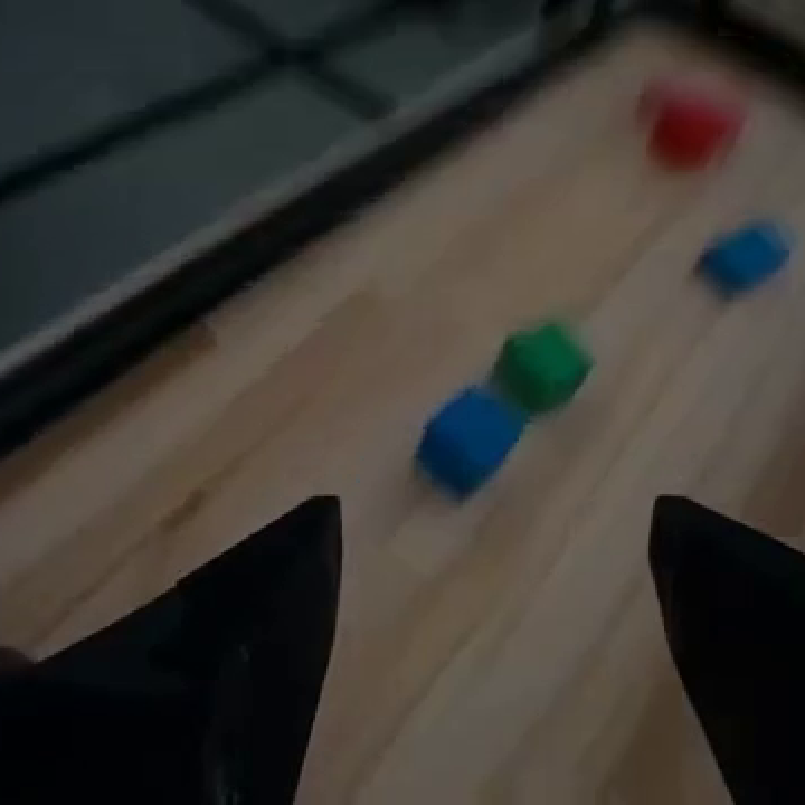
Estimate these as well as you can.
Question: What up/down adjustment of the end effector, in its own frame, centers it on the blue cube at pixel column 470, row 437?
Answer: down 5.4 cm

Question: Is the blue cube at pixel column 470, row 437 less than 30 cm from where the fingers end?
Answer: yes

